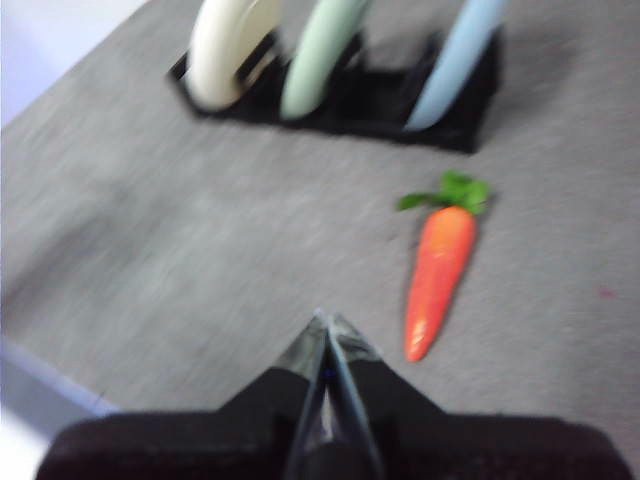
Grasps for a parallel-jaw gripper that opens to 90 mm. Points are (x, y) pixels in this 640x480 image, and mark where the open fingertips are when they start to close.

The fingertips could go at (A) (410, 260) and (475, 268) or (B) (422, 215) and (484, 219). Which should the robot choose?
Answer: A

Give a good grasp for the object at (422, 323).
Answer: [[404, 277], [465, 295]]

